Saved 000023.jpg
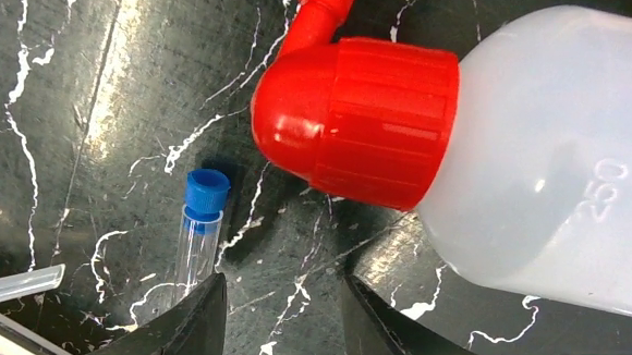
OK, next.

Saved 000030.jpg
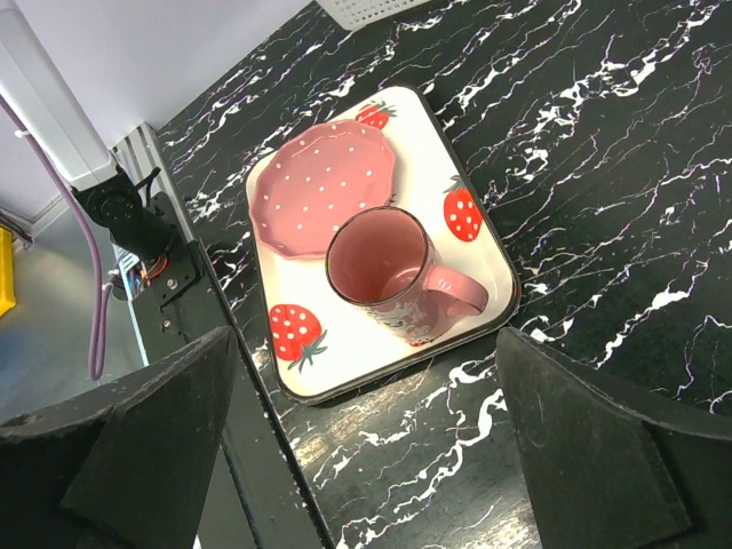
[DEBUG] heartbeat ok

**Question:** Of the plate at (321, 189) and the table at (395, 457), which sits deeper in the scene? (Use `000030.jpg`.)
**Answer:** The plate

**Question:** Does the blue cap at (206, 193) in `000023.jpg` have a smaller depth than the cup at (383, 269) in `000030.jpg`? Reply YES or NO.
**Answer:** YES

